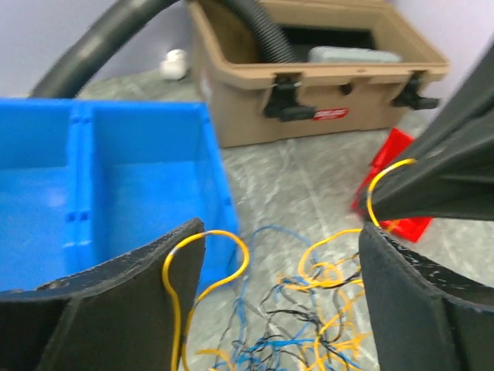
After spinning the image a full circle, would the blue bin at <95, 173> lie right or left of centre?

left

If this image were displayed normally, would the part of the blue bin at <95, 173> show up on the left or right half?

left

